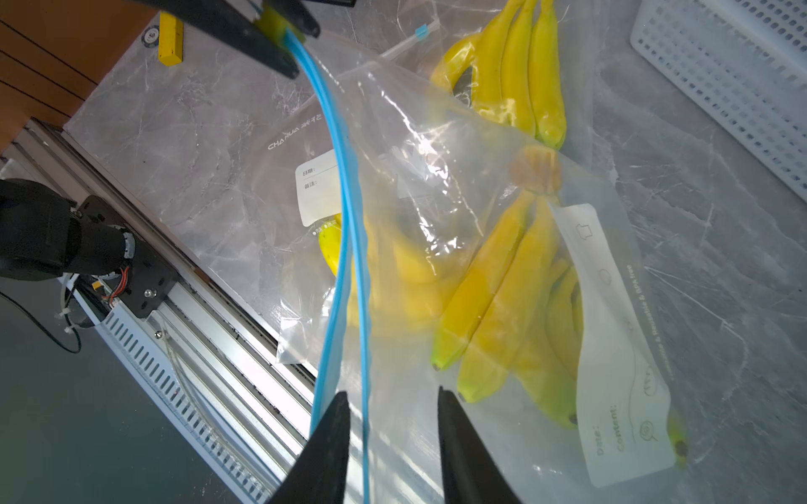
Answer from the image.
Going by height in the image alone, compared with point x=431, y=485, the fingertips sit higher.
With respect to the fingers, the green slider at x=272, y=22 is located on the left.
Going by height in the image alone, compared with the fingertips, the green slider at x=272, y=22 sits higher.
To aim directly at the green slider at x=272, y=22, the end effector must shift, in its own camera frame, up.
